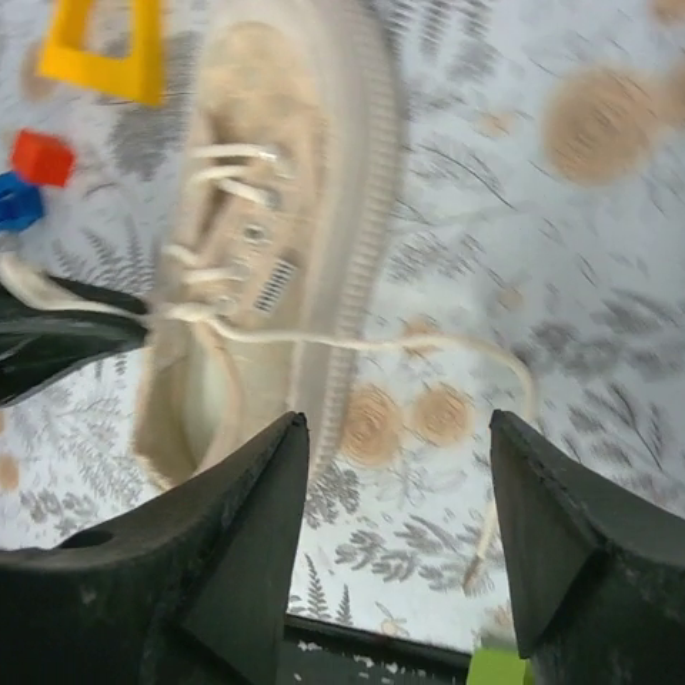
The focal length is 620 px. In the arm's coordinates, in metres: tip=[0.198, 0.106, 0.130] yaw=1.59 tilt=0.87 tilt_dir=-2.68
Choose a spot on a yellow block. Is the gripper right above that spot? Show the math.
Yellow block: pixel (129, 77)
Spot straight below the gripper: (543, 360)
Gap right in the picture ≈ -0.232 m
Gap up in the picture ≈ 0.150 m
Picture right, in the arm's axes = (cos(yaw), sin(yaw)) = (cos(1.59), sin(1.59)) = (-0.019, 1.000)
Picture up, in the arm's axes = (-sin(yaw), cos(yaw)) = (-1.000, -0.019)
Move = gap right × picture right + gap up × picture up = -0.232 × (-0.019, 1.000) + 0.150 × (-1.000, -0.019) = (-0.146, -0.235) m
Goal = tip + move = (0.198, 0.106) + (-0.146, -0.235) = (0.052, -0.129) m
Distance to move = √((-0.146)² + (-0.235)²) = 0.277 m
Lined up (within 0.02 m)? 0.277 ≥ 0.02, so no
